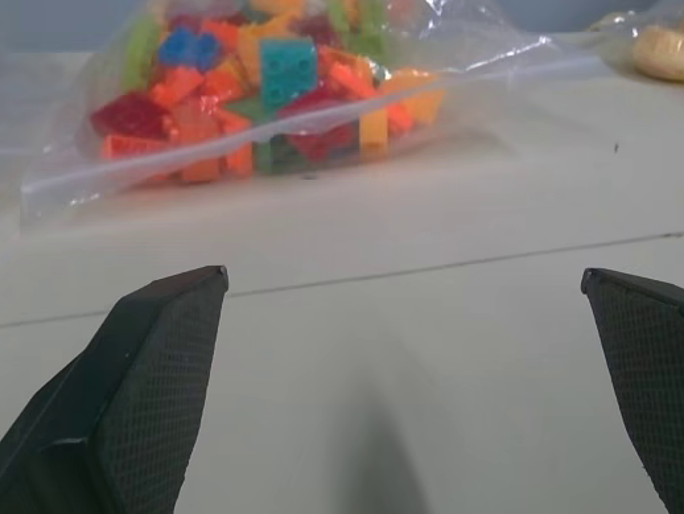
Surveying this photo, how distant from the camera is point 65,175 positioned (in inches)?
8.33

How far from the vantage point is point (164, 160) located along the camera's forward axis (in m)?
0.217

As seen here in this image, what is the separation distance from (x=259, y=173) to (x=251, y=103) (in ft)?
0.115

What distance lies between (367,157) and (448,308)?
4.84 inches

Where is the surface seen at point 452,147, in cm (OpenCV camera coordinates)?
(6.3, -6.3, 29.5)

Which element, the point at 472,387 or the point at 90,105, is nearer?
the point at 472,387

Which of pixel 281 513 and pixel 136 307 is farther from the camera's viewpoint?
pixel 281 513

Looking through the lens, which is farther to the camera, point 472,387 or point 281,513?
point 472,387

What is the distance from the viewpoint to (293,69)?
0.258 meters

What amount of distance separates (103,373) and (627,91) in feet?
1.465

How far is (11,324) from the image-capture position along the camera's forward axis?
0.580 ft

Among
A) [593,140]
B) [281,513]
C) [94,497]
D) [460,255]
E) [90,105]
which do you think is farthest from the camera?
[593,140]

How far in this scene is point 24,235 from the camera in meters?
0.219

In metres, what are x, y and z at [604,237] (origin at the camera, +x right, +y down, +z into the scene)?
(0.115, -0.009, 0.224)

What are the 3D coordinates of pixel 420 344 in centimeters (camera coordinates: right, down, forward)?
(2.6, 2.8, 17.0)

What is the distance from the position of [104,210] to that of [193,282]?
0.564ft

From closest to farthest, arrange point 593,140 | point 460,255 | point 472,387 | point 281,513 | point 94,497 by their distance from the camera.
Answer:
point 94,497 → point 281,513 → point 472,387 → point 460,255 → point 593,140

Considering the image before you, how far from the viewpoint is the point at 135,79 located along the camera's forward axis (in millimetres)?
262

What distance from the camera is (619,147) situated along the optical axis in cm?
30.3

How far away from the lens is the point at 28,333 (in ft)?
0.569

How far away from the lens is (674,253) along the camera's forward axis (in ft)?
0.700

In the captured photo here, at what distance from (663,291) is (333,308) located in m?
0.118
